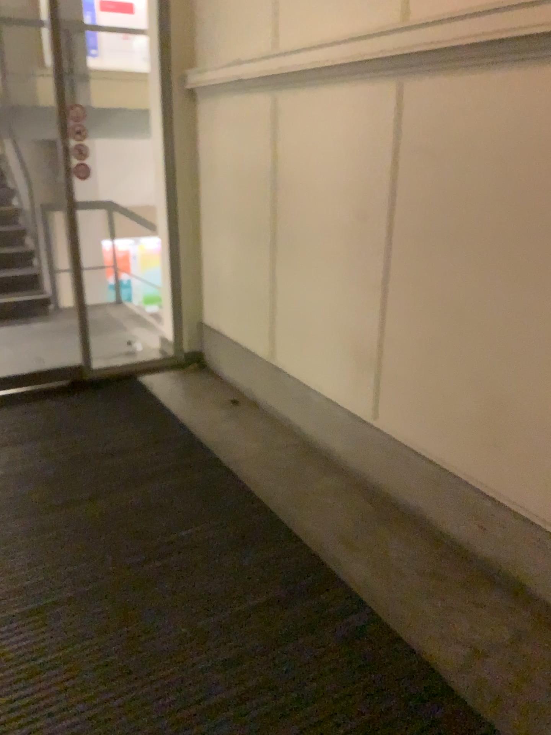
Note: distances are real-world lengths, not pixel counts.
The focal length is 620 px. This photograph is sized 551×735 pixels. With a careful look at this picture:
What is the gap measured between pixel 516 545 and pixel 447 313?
828mm

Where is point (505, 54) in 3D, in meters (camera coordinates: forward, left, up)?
(1.83, -0.69, 0.90)

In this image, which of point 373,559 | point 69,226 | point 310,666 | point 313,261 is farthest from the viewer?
point 69,226

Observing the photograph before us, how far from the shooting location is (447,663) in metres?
1.81

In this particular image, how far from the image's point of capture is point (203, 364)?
14.0ft

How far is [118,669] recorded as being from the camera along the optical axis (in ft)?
5.90

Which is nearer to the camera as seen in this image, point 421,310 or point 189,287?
point 421,310

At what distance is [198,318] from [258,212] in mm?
1211

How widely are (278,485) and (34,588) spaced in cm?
109

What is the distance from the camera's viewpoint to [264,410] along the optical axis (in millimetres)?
3531

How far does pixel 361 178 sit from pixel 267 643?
1.76 metres

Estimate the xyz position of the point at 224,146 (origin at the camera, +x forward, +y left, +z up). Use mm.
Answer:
(3527, 289, 1220)

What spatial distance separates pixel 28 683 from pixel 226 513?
990mm

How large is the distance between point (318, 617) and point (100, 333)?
3.48 metres

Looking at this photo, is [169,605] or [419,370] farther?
[419,370]

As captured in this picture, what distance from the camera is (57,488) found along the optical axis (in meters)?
2.73

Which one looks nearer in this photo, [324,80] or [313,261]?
[324,80]

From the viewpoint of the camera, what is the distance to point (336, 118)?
2.59 m

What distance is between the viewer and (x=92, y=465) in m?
2.93

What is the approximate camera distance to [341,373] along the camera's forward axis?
9.34ft

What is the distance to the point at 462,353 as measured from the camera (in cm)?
217

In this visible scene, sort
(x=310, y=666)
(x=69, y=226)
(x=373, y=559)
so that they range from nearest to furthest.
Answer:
1. (x=310, y=666)
2. (x=373, y=559)
3. (x=69, y=226)

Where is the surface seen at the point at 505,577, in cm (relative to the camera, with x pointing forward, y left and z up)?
(214, -80, -76)
